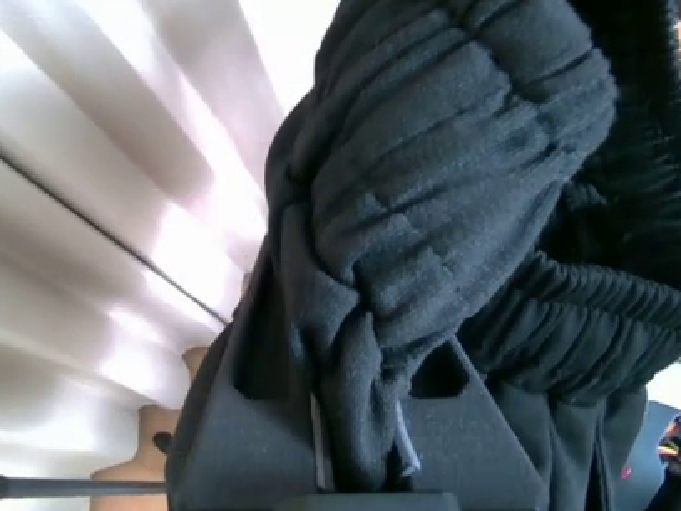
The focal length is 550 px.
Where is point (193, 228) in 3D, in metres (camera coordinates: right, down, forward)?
(-0.327, -0.059, 1.184)

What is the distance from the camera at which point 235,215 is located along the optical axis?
1216mm

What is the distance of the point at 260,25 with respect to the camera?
98.0 centimetres

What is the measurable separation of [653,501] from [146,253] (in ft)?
3.223

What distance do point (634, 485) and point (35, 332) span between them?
1.030 meters

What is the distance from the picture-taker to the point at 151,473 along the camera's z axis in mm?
1313

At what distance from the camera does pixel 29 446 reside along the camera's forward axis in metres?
1.012

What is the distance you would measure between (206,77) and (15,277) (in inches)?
18.97

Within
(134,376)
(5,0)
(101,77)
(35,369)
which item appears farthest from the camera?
(134,376)

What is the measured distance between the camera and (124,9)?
758mm

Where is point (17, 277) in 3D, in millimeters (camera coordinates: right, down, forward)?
(-509, 34, 811)

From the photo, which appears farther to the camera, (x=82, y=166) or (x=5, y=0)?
(x=82, y=166)

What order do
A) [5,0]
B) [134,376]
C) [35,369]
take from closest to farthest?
[5,0] < [35,369] < [134,376]

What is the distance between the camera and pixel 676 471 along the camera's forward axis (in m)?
0.987

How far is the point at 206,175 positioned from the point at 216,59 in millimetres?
217

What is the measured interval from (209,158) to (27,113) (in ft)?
1.245

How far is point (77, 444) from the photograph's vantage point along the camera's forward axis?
1131 millimetres

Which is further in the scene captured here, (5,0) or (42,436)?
(42,436)

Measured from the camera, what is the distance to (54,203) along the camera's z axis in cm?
76.8

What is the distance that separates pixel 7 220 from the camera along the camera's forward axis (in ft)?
2.446

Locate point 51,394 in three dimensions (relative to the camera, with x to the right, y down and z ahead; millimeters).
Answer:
(-565, 272, 1010)

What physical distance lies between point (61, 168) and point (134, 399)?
667 mm

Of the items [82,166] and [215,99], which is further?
[215,99]
